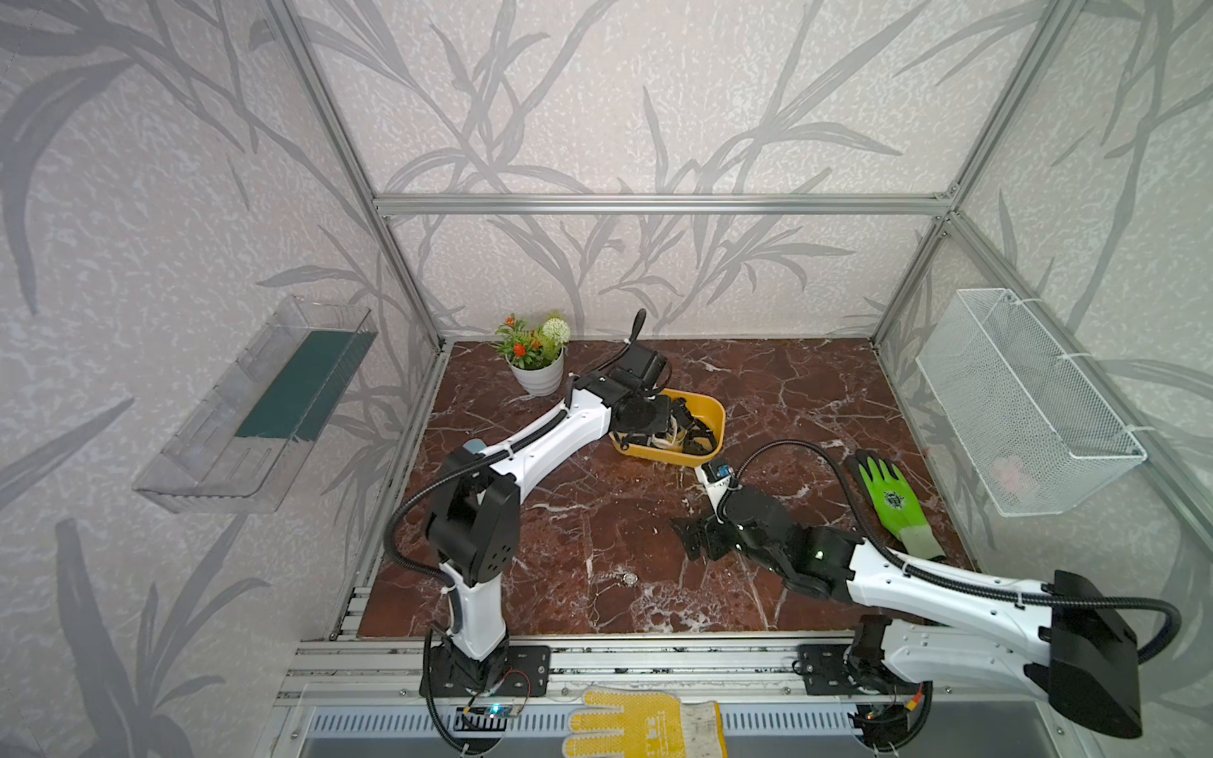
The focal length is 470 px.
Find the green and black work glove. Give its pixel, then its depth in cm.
(893, 498), 92.3 cm
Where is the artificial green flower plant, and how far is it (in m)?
(527, 347), 1.005 m
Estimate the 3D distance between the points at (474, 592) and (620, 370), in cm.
35.0
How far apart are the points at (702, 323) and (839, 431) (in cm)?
43.1
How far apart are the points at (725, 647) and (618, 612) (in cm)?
18.9
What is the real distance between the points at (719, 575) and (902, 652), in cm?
31.1
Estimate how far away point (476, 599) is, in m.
0.554
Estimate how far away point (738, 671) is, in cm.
76.1
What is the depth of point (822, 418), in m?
1.075
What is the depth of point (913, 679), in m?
0.614
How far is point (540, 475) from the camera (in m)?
0.539
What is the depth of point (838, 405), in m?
1.099
